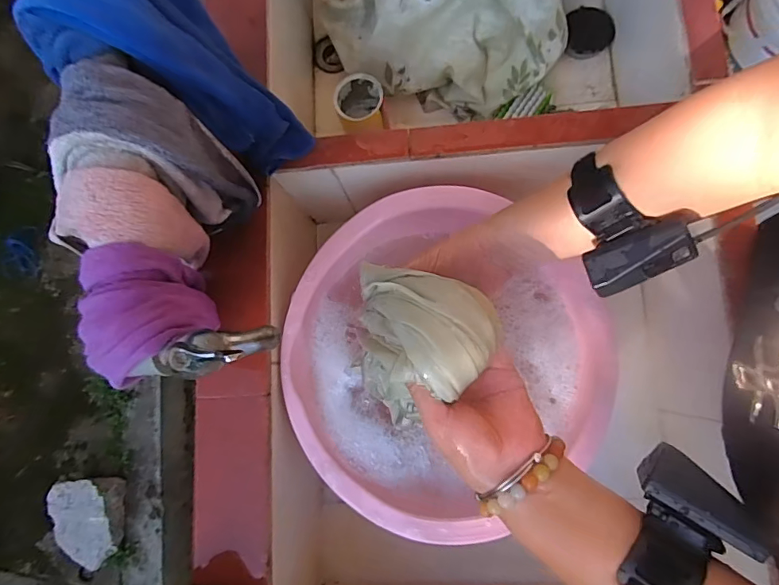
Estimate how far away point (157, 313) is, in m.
0.325
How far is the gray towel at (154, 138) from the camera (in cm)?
38.9
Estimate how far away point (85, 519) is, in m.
1.183
